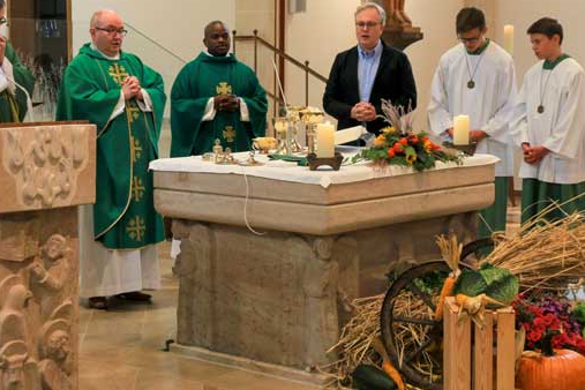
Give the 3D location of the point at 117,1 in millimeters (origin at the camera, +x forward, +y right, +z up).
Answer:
(11077, -1781, 1962)

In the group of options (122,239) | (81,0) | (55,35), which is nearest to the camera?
(122,239)

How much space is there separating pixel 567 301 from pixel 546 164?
8.58ft

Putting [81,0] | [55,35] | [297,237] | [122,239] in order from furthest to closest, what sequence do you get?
[81,0] > [55,35] > [122,239] > [297,237]

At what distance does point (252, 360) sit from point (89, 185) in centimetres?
124

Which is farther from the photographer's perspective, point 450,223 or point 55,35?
point 55,35

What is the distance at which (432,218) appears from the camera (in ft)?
18.3

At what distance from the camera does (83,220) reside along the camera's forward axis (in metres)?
6.62

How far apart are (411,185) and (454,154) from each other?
1.17 ft

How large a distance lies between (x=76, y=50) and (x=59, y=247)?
17.2ft

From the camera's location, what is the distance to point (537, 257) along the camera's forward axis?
5135mm

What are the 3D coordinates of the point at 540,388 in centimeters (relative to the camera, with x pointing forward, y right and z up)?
(447, 100, -78)

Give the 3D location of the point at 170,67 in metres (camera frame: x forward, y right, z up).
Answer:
(9.98, -1.12, 1.16)

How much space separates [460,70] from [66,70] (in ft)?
8.56

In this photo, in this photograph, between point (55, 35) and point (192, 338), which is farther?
point (55, 35)

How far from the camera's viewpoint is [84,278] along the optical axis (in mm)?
6582

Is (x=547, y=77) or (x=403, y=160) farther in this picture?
(x=547, y=77)

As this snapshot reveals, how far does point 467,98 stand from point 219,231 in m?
2.67

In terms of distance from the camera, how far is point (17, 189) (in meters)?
4.27

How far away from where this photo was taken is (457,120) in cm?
568

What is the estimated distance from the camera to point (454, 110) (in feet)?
24.3

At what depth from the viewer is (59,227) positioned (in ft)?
15.0

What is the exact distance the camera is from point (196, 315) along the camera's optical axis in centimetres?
545
